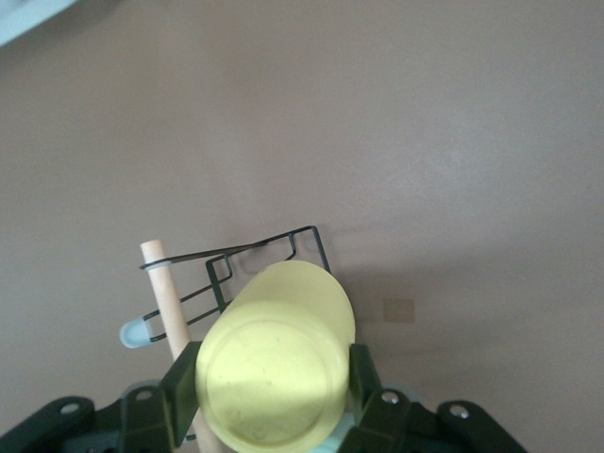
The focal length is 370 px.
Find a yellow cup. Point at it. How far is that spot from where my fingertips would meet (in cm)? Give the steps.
Where the fingertips would meet: pixel (280, 360), depth ≈ 16.4 cm
Yellow cup: pixel (277, 363), depth ≈ 12.8 cm
Forward = object depth - fingertip depth = 12.8 - 16.4 = -3.6 cm
Right of the fingertips ≈ 0.2 cm
Down from the fingertips ≈ -1.2 cm
Total distance = √(forward² + right² + down²) = √((-3.6)² + 0.2² + (-1.2)²) = 3.8 cm
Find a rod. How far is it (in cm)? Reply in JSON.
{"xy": [165, 296], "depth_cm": 22.9}
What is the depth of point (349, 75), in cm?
36.3
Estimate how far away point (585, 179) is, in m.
0.307
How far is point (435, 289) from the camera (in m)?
0.345
